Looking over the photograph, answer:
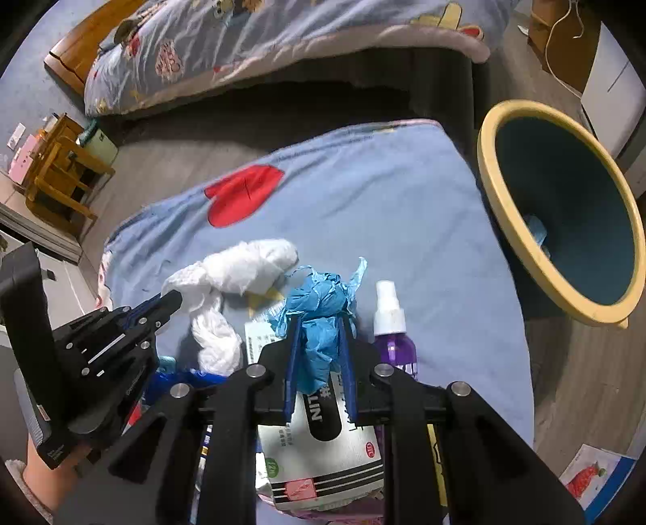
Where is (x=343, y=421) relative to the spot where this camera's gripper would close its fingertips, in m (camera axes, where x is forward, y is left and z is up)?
(0.000, -0.014, -0.059)

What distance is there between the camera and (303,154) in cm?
23.5

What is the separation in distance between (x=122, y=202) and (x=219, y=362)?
3.244 ft

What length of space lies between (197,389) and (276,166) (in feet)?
0.72

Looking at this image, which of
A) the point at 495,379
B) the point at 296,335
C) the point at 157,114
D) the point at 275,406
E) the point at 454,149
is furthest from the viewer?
the point at 157,114

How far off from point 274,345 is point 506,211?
0.18 meters

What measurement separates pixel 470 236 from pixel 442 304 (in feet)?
0.20

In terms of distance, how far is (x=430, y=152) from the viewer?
203 millimetres

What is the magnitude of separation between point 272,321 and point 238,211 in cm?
14.2

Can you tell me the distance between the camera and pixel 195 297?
0.20 m

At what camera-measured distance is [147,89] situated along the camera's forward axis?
567 millimetres

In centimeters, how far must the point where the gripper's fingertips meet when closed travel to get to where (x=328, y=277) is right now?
3.3

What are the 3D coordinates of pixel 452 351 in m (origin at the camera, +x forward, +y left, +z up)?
(0.153, -0.096, -0.063)

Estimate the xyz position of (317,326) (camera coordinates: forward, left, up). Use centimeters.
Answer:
(12.6, 0.1, -3.2)

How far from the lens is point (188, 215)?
250 millimetres

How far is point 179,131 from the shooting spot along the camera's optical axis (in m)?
0.79

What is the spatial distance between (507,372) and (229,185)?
0.31 metres

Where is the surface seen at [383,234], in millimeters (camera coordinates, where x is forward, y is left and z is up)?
(196, -51, 24)

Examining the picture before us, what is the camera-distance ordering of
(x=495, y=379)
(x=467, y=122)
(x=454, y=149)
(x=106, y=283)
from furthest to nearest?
(x=467, y=122), (x=106, y=283), (x=454, y=149), (x=495, y=379)

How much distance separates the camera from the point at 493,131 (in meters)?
0.17

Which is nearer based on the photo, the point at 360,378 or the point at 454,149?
the point at 360,378

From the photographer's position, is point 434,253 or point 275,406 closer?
point 275,406

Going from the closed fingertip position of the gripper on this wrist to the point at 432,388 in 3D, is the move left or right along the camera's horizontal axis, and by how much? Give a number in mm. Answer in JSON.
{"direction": "right", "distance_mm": 39}

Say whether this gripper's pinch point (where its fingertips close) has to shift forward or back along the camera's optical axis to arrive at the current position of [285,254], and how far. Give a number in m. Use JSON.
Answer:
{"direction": "forward", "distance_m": 0.071}

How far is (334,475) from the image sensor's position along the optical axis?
109 millimetres

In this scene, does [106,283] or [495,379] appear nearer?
[495,379]

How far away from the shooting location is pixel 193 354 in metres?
0.21
